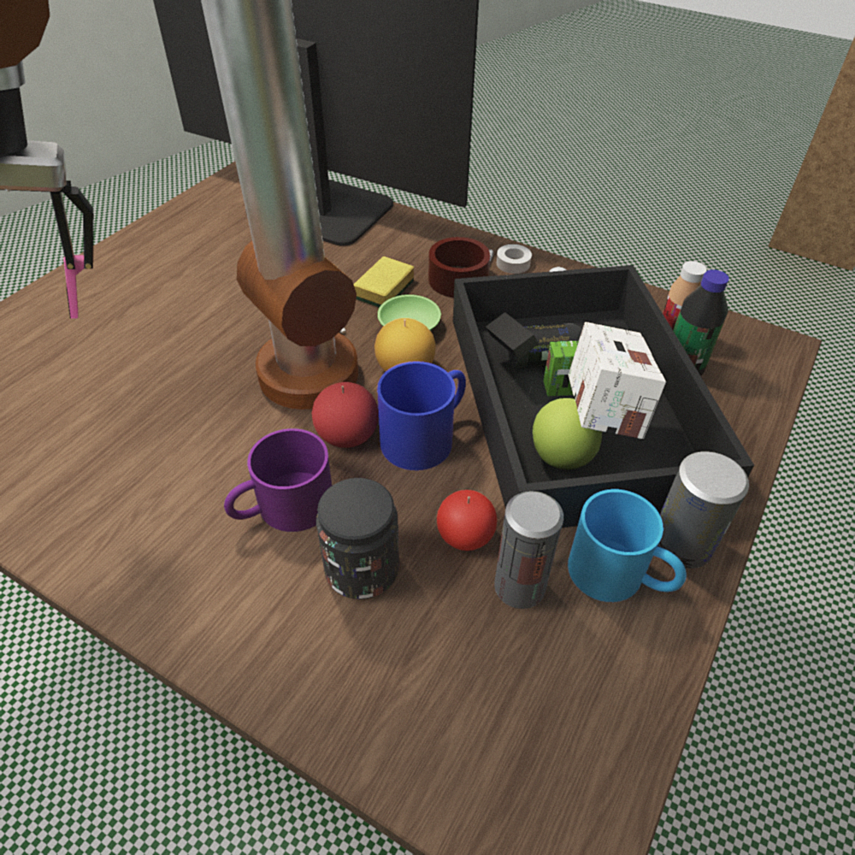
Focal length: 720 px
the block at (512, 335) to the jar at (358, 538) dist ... 0.380 m
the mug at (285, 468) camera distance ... 0.843 m
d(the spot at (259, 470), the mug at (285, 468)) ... 0.042 m
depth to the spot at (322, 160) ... 1.174 m
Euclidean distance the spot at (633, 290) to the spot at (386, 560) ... 0.556 m
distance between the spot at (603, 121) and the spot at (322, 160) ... 2.620 m
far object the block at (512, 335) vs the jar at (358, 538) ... the block
